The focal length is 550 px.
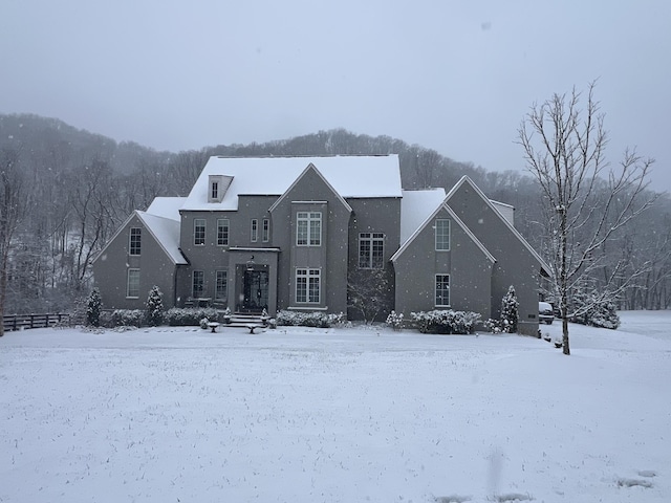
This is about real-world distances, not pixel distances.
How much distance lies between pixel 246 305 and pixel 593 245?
20.2 m

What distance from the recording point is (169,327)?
95.9 feet

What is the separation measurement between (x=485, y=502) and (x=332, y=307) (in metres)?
23.2

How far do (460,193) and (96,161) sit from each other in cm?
4720

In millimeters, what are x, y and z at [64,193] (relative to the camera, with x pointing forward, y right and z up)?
(68750, -33683, 7232)

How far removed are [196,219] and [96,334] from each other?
9.61m

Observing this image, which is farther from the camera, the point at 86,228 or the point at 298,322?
the point at 86,228

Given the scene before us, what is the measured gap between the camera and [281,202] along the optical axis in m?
30.9

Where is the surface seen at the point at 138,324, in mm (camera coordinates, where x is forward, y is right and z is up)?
(29656, -10539, -3906)

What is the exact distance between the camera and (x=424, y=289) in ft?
93.5

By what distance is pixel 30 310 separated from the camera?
1567 inches

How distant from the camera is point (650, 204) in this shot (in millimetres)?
17188

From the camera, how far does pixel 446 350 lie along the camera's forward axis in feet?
66.6

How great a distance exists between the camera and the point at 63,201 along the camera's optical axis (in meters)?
65.2

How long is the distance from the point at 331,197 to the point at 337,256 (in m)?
3.26

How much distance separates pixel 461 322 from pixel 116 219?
3854cm

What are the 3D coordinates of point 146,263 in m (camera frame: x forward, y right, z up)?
(31.69, -10.84, -0.69)

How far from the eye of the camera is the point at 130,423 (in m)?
9.59

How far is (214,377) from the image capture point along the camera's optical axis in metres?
13.7

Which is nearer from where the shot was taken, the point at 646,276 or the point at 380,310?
the point at 380,310

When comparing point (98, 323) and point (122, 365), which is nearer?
point (122, 365)

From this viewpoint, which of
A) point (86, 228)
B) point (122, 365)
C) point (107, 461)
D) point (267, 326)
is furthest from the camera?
point (86, 228)

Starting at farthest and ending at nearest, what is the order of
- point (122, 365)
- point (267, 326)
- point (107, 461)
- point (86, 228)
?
point (86, 228) → point (267, 326) → point (122, 365) → point (107, 461)
